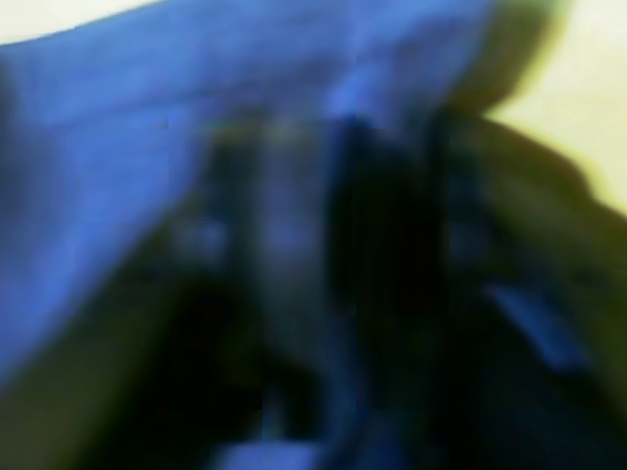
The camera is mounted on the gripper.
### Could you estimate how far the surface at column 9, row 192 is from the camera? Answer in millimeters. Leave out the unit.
138

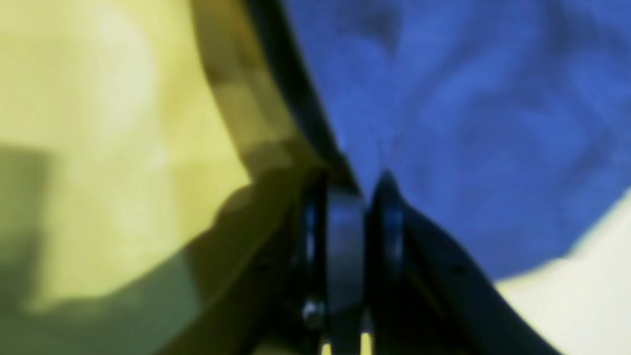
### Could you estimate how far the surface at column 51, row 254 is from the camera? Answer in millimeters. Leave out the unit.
94

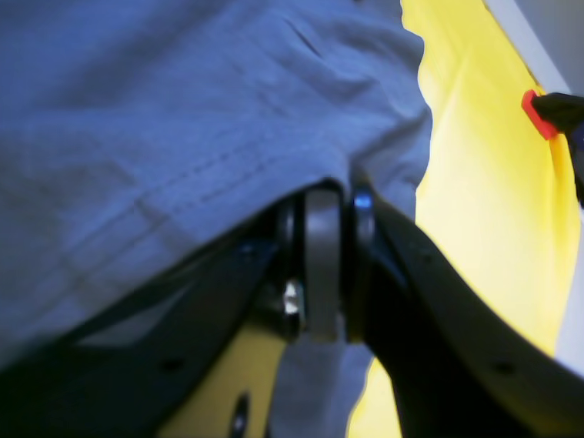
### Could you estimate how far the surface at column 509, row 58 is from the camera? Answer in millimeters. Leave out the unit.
439

